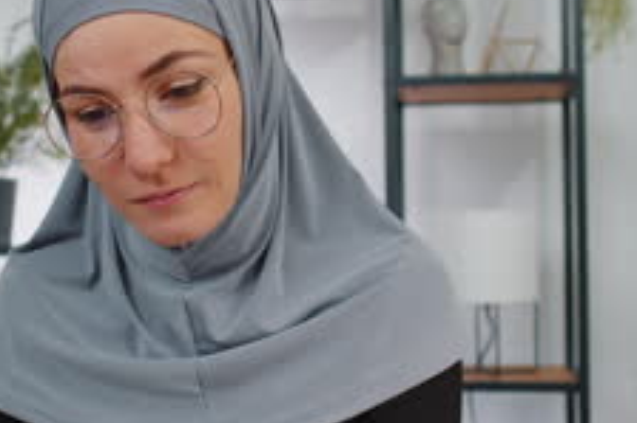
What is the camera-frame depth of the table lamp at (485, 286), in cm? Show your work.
Edges: (480, 207), (497, 369)
Physical span across the line of sight ~ 30.3 cm
Apparent span = sqrt((497 - 480)**2 + (369 - 207)**2) = 163 px
Focal length ~ 1130 px
Depth = focal length * physical span / apparent span = 1130 * 30.3 / 163 = 210.1 cm
